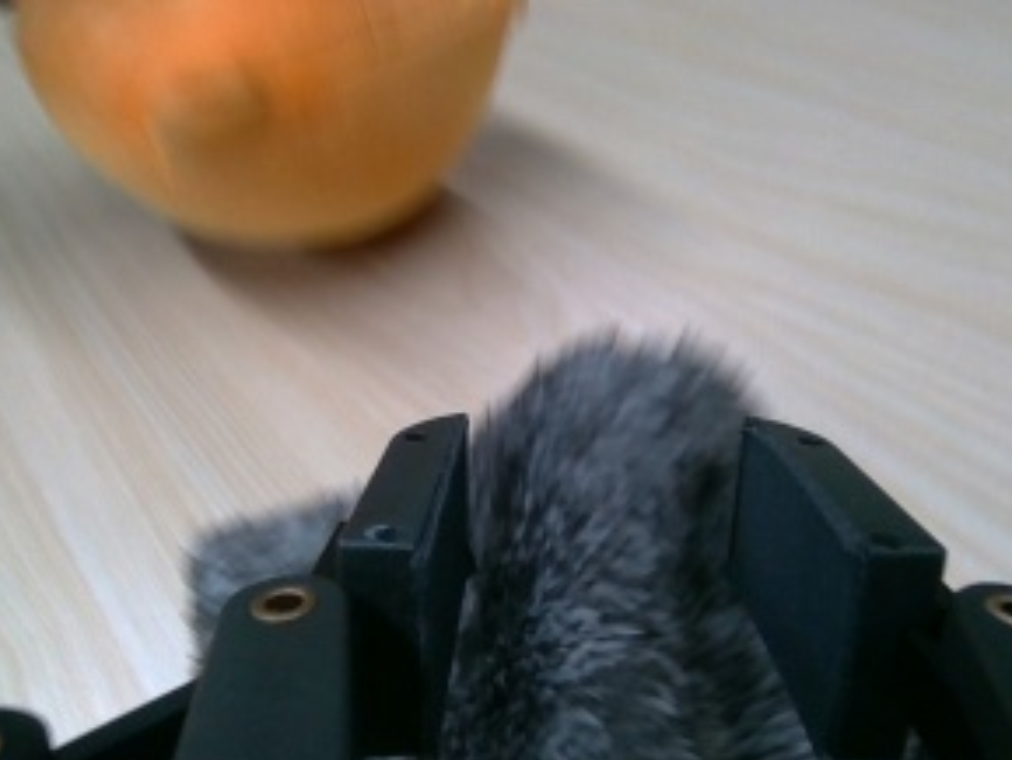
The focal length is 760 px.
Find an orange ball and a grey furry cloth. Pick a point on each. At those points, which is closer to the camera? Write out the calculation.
Orange ball: pixel (278, 113), depth ≈ 19.7 cm
Grey furry cloth: pixel (625, 730), depth ≈ 8.8 cm
Depths: 8.8 < 19.7
Answer: grey furry cloth
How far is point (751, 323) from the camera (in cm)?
21.6
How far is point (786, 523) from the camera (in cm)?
8.3
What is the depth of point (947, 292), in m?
0.215
